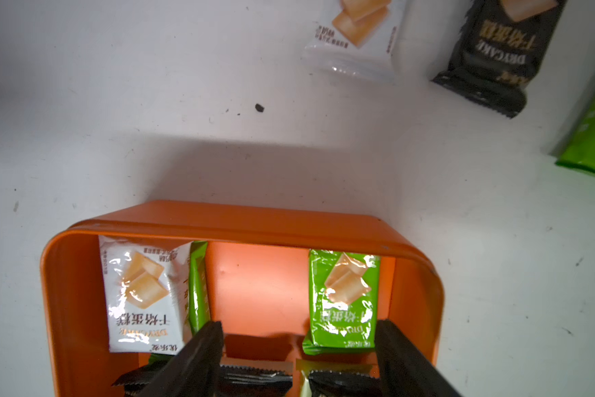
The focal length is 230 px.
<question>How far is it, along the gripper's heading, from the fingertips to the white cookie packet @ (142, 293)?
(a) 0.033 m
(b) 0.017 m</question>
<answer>a</answer>
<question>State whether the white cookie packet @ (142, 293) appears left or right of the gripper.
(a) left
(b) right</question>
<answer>a</answer>
